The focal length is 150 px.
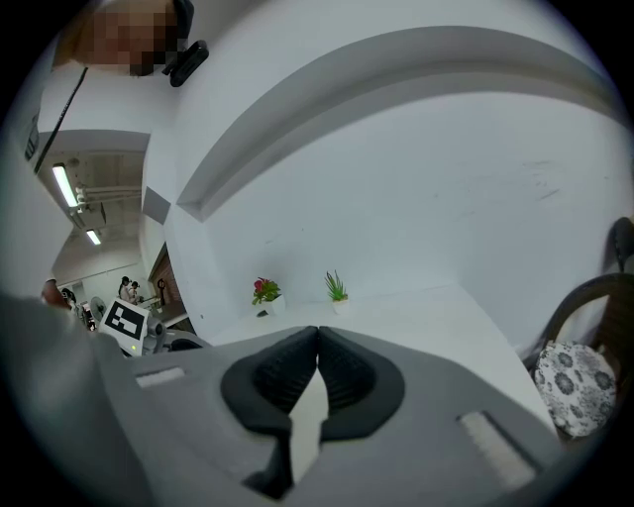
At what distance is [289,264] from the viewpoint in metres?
0.597

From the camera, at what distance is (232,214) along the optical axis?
2.309 ft

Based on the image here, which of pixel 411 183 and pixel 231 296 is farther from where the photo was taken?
pixel 231 296

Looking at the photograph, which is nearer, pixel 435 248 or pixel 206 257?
pixel 435 248

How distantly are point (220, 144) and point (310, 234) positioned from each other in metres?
0.533

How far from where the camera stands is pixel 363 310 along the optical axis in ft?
1.374

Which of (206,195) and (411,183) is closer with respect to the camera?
(411,183)

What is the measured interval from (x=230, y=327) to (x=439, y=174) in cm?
90.3

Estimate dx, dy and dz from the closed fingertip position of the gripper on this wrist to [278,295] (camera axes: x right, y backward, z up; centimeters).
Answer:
(-14.6, -45.2, -11.6)

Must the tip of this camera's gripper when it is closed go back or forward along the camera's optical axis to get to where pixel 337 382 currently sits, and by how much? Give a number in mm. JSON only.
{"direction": "back", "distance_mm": 30}

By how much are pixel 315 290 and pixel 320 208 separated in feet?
1.007

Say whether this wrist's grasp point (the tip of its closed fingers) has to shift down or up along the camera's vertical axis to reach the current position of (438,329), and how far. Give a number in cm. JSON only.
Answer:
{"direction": "down", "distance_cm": 10.6}

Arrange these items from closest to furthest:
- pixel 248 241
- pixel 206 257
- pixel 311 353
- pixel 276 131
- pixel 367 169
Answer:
pixel 311 353, pixel 367 169, pixel 276 131, pixel 248 241, pixel 206 257

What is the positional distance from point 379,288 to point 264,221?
0.525 m

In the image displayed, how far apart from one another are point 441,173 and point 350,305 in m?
0.486

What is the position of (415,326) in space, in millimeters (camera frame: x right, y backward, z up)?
(215, -277, -164)

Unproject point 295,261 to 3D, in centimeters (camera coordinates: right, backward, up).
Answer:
(-8.9, -58.1, -3.8)

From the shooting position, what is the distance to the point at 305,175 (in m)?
0.494

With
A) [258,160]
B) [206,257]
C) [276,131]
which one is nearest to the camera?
[276,131]

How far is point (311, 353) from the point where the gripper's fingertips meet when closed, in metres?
0.023

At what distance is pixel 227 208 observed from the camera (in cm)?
71.5

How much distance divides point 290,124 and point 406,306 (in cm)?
74.3

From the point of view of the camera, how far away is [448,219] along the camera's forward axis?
0.338 m

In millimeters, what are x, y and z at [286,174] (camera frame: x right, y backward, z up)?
(-120, -524, 294)

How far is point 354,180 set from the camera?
43.0 centimetres

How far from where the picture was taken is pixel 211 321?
799 millimetres

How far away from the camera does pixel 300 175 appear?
50.1 cm
